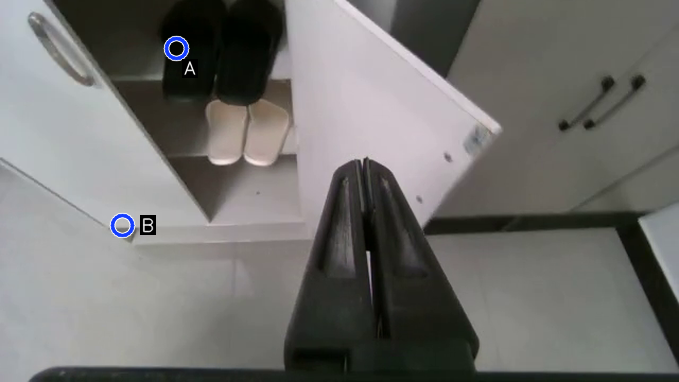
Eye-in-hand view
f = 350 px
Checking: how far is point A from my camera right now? 56.6 cm.
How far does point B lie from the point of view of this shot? 91.3 cm.
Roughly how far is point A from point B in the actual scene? 56.8 cm.
